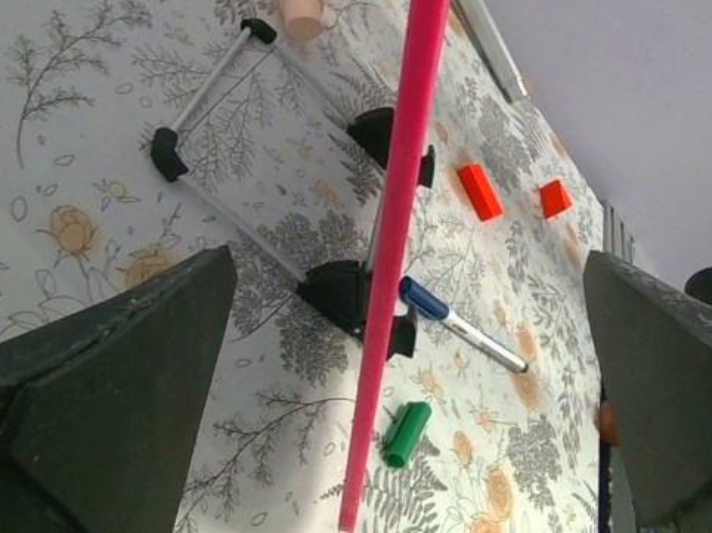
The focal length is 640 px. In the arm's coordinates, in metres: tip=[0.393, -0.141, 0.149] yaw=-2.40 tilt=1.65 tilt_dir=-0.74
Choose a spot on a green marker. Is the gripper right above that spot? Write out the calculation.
Green marker: at (404, 436)
Where the gripper would land: (395, 270)
Gap right in the picture ~ 0.152 m
Gap up in the picture ~ 0.055 m (measured in the arm's xy plane; from this camera angle, the point appears below the landing spot)
Picture right, in the arm's axes = (cos(yaw), sin(yaw)) = (cos(-2.40), sin(-2.40)) = (-0.737, -0.675)
Picture up, in the arm's axes = (-sin(yaw), cos(yaw)) = (0.675, -0.737)
Move = gap right * picture right + gap up * picture up = 0.152 * (-0.737, -0.675) + 0.055 * (0.675, -0.737) = (-0.075, -0.143) m
Target = tip + move = (0.393, -0.141) + (-0.075, -0.143) = (0.318, -0.284) m
Length of the move = sqrt((-0.075)**2 + (-0.143)**2) = 0.161 m
Lined up (within 0.02 m)? 0.161 >= 0.02, so no
